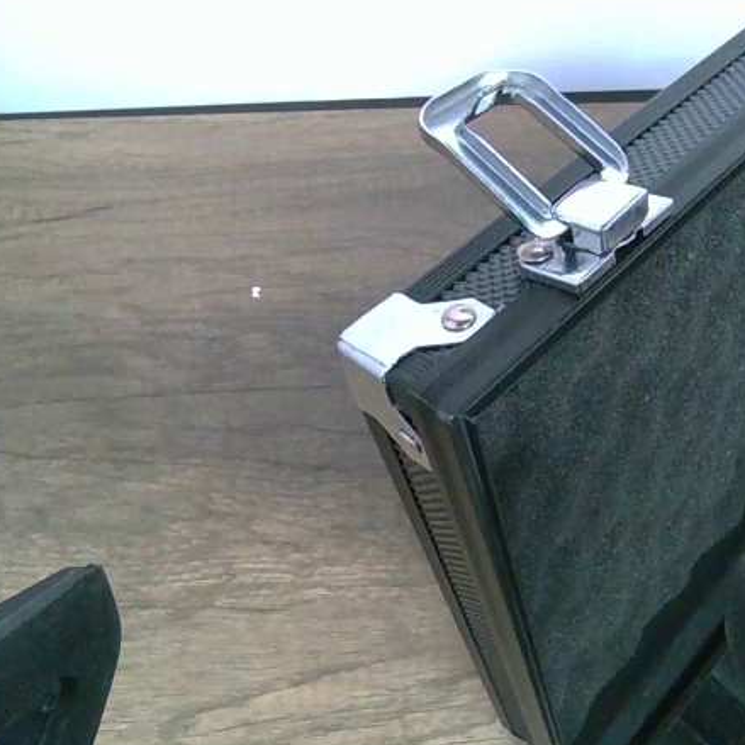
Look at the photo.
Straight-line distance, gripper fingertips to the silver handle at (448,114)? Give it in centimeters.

8.0 cm

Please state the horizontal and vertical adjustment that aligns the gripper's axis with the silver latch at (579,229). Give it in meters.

0.025 m right; 0.046 m up

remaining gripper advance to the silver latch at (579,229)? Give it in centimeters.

3.3 cm

